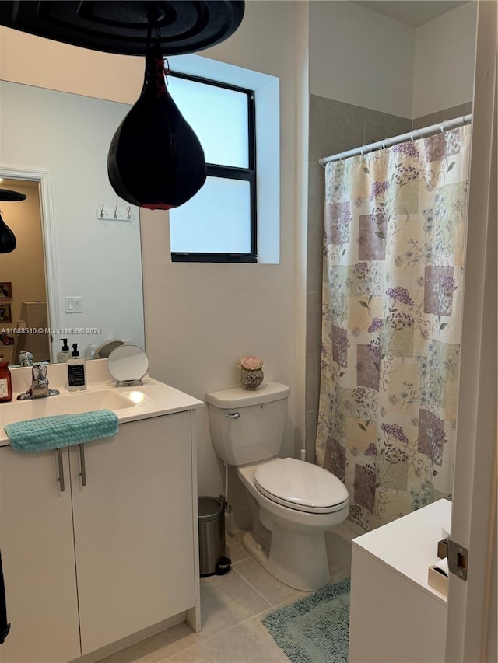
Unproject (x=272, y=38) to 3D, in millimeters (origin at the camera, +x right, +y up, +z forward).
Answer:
(116, 1431, 2203)

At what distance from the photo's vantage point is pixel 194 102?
229 centimetres

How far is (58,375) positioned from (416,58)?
2.55 m

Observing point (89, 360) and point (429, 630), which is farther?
point (89, 360)

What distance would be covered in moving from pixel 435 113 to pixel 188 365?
193cm

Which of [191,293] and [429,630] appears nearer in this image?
[429,630]

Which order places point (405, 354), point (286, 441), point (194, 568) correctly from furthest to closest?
point (286, 441), point (405, 354), point (194, 568)

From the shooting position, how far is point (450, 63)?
2.38m

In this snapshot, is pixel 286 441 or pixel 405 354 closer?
pixel 405 354

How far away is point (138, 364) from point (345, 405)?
1.10m

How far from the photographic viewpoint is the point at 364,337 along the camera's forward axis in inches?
87.7

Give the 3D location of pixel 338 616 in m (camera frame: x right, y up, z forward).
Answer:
(0.35, -1.12, 1.77)

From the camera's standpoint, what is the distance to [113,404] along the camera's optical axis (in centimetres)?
176

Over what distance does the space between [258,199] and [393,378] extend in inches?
46.9

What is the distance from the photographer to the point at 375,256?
214 centimetres

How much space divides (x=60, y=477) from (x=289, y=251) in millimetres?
1564

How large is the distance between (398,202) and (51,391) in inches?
65.3

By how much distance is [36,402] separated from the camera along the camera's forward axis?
165 cm

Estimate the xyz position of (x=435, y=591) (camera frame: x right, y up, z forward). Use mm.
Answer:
(417, -581, 1010)

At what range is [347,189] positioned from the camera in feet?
7.26

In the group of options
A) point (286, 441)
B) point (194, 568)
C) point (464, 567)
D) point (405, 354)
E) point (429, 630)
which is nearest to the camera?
point (464, 567)

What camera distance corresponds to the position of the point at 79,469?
1395mm

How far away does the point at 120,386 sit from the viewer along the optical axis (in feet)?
6.04
